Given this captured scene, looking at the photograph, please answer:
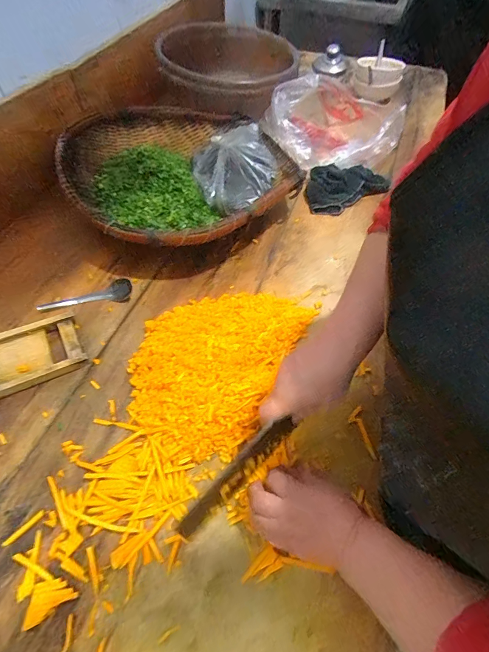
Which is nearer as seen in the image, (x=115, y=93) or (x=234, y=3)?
(x=115, y=93)

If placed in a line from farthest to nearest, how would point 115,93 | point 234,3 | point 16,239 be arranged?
point 234,3
point 115,93
point 16,239

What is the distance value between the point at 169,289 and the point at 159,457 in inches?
12.51

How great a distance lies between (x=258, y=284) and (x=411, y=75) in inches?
45.54

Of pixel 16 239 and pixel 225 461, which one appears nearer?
pixel 225 461

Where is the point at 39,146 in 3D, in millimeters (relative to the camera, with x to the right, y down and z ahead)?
(-422, -371, 709)

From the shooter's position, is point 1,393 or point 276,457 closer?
point 276,457

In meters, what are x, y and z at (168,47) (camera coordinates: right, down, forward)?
(-0.216, -0.790, 0.974)

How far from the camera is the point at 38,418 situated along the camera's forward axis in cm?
48.8

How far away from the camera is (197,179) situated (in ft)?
2.634

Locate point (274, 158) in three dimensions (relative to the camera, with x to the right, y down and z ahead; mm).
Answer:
(70, -391, 802)

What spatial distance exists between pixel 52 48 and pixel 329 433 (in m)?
1.223

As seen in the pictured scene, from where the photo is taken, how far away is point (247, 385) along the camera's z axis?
18.90 inches

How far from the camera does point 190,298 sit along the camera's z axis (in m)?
0.633

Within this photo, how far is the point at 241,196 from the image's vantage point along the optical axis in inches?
29.46

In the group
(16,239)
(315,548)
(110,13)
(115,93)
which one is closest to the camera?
(315,548)

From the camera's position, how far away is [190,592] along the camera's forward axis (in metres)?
0.370

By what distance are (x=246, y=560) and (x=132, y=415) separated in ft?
0.770

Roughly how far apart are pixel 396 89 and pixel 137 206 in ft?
3.428

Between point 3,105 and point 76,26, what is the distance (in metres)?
0.514

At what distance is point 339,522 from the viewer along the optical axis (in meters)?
0.348

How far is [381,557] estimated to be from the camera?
30.9 centimetres

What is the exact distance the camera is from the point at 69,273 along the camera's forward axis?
652 mm
